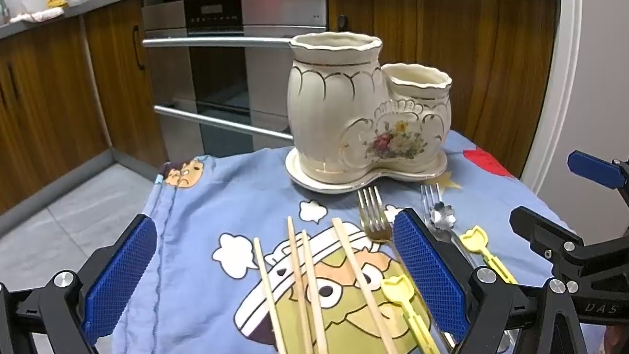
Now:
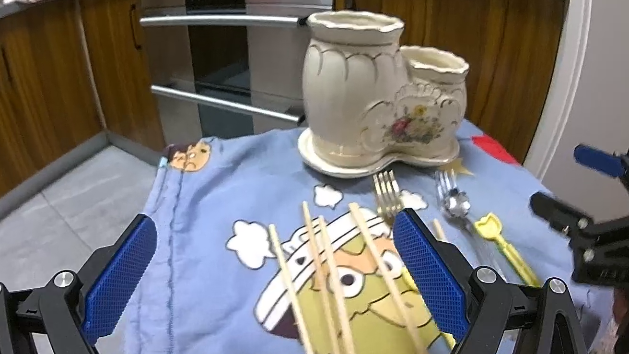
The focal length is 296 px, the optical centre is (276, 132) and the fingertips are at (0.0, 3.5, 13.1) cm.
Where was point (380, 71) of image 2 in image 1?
[358, 89]
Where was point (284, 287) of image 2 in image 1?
[264, 296]
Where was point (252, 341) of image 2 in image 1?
[230, 345]
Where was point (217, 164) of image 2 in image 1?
[209, 180]
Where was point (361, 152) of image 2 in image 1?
[344, 168]
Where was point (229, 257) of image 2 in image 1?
[214, 267]
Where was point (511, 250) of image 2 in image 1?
[497, 262]
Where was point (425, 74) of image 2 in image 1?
[406, 90]
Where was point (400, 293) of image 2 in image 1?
[377, 305]
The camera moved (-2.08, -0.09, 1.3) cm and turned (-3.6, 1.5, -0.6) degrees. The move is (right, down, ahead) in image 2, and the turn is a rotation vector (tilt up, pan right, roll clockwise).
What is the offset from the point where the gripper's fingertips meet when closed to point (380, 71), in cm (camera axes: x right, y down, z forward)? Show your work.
Same point in image 1: (358, 89)
Lens distortion: too large to triangulate
Estimated depth ≈ 22.0 cm
Right of the camera ≈ 8.2 cm
Down from the camera ≈ -4.8 cm
Offset = (right, down, depth) − fingertips = (8.2, -4.8, 22.0) − (0.0, 3.5, 13.1) = (8.2, -8.3, 8.9) cm
If I closed now, would that point be between the fingertips? no
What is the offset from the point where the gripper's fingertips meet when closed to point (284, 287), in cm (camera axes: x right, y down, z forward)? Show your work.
Same point in image 1: (264, 296)
Lens distortion: too large to triangulate
Estimated depth ≈ 18.7 cm
Right of the camera ≈ 0.6 cm
Down from the camera ≈ 10.8 cm
Offset = (right, down, depth) − fingertips = (0.6, 10.8, 18.7) − (0.0, 3.5, 13.1) = (0.6, 7.3, 5.6) cm
If I closed now, would that point be between the fingertips? no
